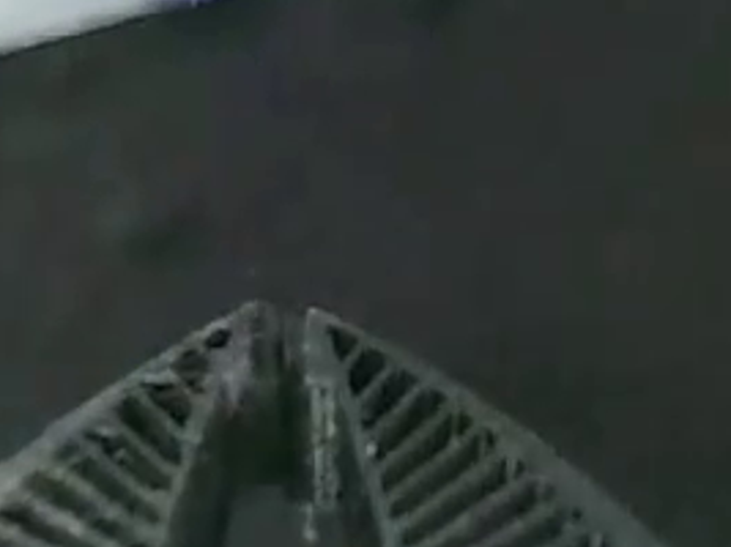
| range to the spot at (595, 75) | 21.7 cm |
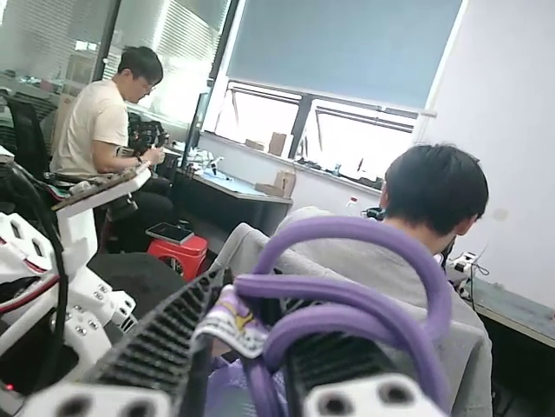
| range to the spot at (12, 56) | 266.8 cm |
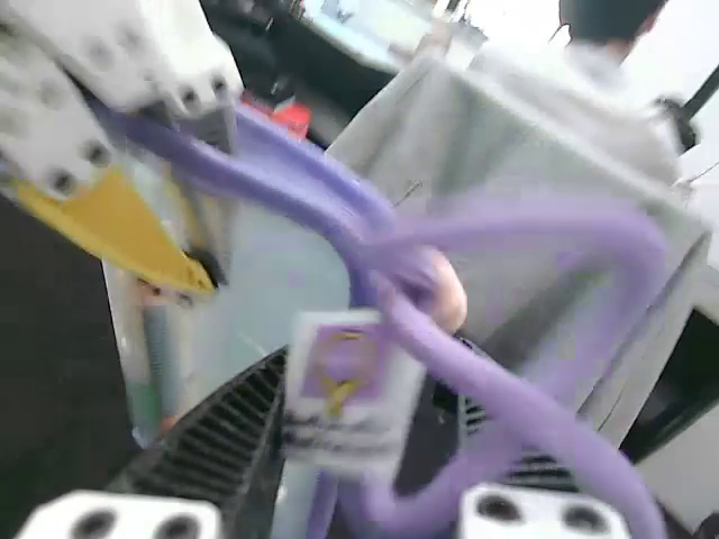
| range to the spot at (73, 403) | 31.6 cm |
